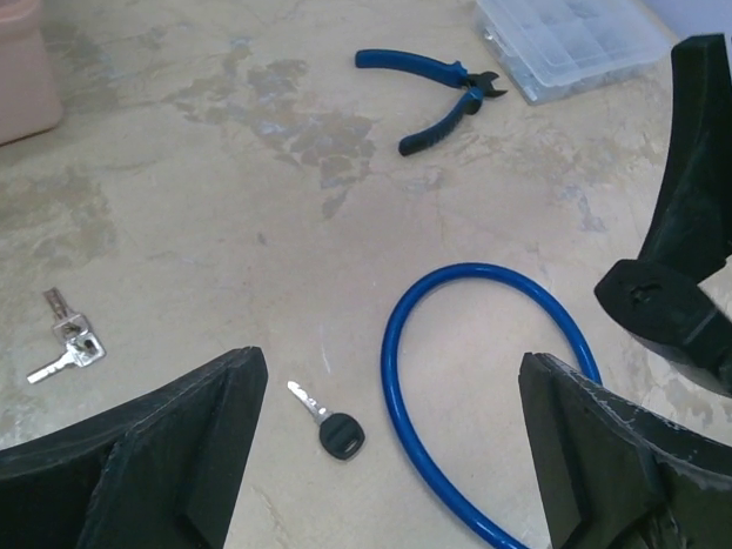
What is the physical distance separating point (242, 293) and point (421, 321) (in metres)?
0.133

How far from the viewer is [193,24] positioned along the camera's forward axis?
477 mm

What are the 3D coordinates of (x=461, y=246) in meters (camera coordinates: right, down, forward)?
(0.081, -0.024, 0.424)

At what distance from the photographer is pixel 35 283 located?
13.73 inches

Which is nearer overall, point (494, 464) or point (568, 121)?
point (494, 464)

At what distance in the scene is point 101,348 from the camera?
0.337 metres

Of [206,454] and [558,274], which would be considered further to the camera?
[558,274]

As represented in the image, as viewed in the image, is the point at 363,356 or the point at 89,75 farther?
the point at 89,75

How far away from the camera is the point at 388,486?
0.330 meters

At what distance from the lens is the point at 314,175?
42.8cm

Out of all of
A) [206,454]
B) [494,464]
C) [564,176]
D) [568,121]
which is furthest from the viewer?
[568,121]

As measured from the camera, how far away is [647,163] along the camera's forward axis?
51.9 cm

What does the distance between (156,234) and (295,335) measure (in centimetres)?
12.4

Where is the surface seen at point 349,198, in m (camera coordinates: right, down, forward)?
(-0.013, -0.063, 0.425)

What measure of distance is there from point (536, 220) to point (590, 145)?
0.434ft

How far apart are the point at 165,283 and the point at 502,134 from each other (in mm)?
335

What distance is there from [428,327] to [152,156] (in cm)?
25.0

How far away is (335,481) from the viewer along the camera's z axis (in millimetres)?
327

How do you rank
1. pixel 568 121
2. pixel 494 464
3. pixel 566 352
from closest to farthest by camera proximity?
pixel 494 464
pixel 566 352
pixel 568 121

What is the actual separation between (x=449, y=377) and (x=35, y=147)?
0.346 m

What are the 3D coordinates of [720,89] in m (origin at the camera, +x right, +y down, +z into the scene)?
(0.150, -0.078, 0.199)

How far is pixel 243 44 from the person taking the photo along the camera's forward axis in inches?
18.83

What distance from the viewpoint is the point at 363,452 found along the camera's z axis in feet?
1.106
